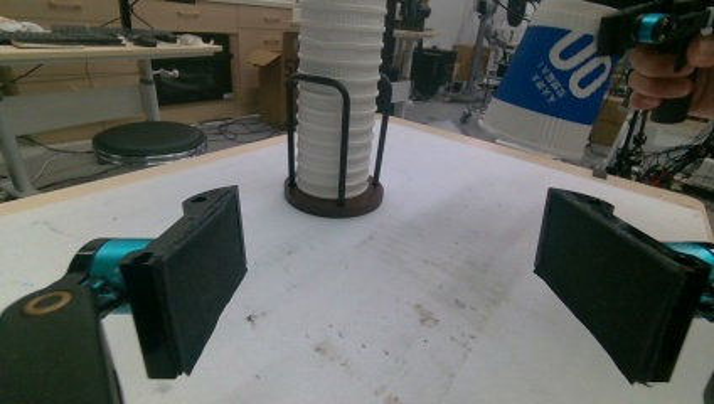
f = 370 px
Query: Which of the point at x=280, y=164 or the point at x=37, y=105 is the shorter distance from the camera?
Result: point at x=280, y=164
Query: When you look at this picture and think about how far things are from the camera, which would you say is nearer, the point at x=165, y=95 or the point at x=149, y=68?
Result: point at x=149, y=68
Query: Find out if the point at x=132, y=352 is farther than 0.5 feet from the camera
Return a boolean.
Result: True
